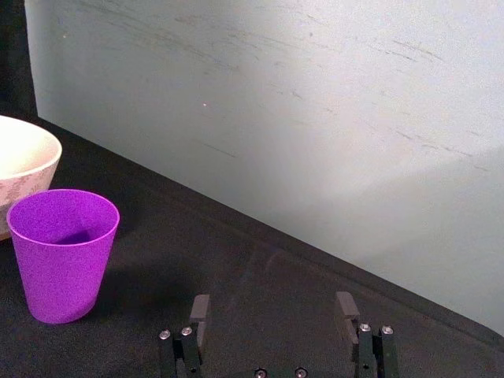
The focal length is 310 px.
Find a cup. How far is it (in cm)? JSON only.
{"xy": [64, 228], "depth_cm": 24.0}
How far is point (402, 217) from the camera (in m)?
0.665
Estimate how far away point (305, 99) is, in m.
0.641
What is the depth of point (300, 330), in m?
0.301
